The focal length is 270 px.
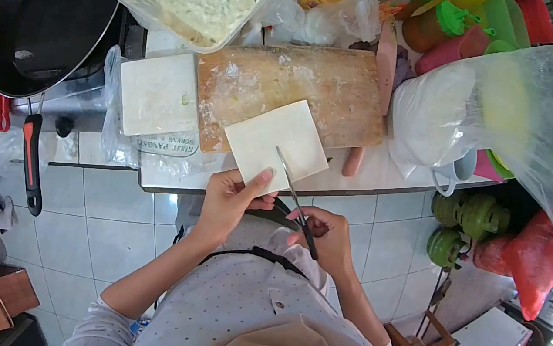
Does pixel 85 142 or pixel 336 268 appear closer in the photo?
pixel 336 268

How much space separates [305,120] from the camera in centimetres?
32.8

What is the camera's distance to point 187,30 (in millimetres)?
234

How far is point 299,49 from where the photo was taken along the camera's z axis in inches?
12.68

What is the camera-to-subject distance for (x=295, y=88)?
32.9cm

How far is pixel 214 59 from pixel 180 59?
49 millimetres

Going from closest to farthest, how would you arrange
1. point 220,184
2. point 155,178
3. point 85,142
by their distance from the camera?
1. point 220,184
2. point 155,178
3. point 85,142

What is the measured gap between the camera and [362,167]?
420mm

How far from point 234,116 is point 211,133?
1.35 inches

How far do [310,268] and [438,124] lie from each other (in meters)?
0.297

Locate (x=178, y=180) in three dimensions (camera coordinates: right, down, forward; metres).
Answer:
(-0.142, 0.013, 0.372)

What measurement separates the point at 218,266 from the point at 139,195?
1.078 m

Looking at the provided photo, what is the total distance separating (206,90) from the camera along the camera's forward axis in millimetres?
306

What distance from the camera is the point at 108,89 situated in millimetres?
341

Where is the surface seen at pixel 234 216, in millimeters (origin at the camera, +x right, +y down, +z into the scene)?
(-48, 51, 308)

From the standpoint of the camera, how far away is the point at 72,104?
387 millimetres

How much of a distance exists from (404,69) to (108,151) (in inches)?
19.69

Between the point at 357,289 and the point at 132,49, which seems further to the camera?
the point at 132,49

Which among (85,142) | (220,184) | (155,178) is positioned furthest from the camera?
(85,142)

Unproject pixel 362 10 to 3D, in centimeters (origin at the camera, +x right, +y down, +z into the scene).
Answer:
(11.1, -18.2, 25.8)

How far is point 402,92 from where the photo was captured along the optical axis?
1.175 ft

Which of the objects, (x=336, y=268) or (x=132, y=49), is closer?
(x=336, y=268)

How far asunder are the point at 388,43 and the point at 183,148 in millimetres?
356
